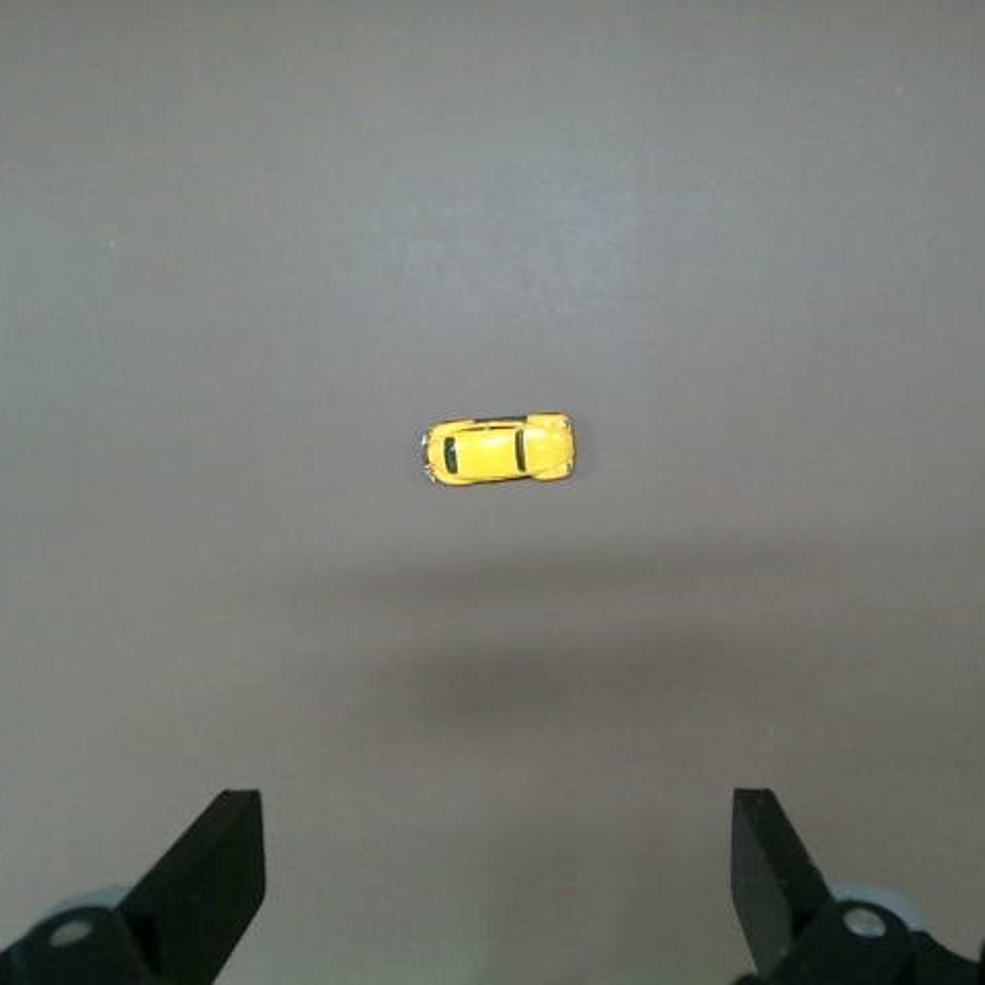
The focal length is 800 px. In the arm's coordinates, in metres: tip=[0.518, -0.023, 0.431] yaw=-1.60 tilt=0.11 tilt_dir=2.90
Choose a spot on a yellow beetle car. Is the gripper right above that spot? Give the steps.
Yellow beetle car: at (532, 446)
Where the gripper would land: (549, 473)
Error right in the picture ≈ -0.012 m
Error up in the picture ≈ 0.021 m
Picture right, in the arm's axes = (cos(yaw), sin(yaw)) = (cos(-1.60), sin(-1.60)) = (-0.029, -1.000)
Picture up, in the arm's axes = (-sin(yaw), cos(yaw)) = (1.000, -0.029)
Move = error right × picture right + error up × picture up = -0.012 × (-0.029, -1.000) + 0.021 × (1.000, -0.029) = (0.021, 0.011) m
Target = tip + move = (0.518, -0.023) + (0.021, 0.011) = (0.539, -0.012) m
Distance to move = √(0.021² + 0.011²) = 0.024 m
Lined up (within 0.02 m)? 0.024 ≥ 0.02, so no
